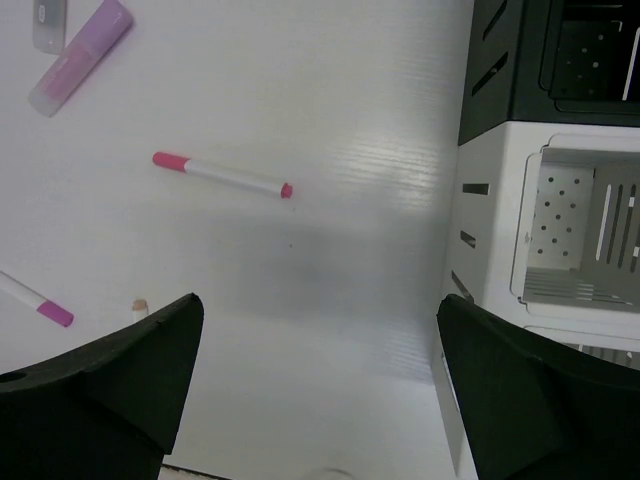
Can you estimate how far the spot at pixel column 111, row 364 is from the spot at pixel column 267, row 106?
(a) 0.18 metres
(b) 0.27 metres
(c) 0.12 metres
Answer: b
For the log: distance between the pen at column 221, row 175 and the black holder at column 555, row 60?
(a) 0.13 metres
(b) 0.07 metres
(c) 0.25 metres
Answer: c
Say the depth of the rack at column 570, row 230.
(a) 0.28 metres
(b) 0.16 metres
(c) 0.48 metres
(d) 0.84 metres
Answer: a
